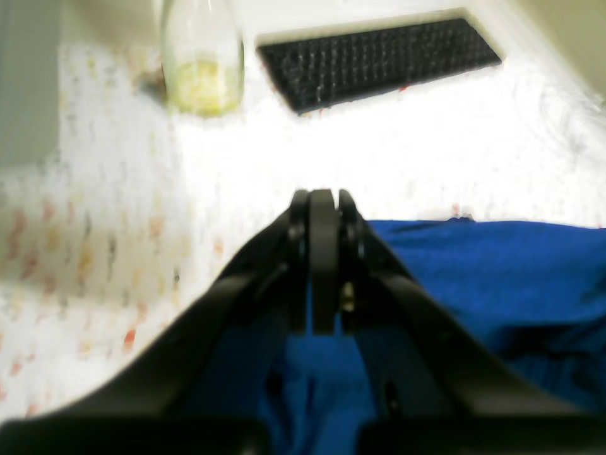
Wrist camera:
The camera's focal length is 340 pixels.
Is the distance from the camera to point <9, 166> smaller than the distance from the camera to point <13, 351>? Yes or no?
no

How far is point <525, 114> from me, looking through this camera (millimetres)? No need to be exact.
Its depth is about 561 mm.

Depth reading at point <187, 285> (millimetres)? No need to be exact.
I'd say 335 mm.

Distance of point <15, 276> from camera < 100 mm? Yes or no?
no

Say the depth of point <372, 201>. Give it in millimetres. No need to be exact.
Point <372, 201> sits about 425 mm away.

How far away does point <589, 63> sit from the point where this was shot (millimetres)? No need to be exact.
Around 621 mm.

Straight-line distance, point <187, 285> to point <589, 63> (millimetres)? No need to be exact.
Estimated: 804 mm.

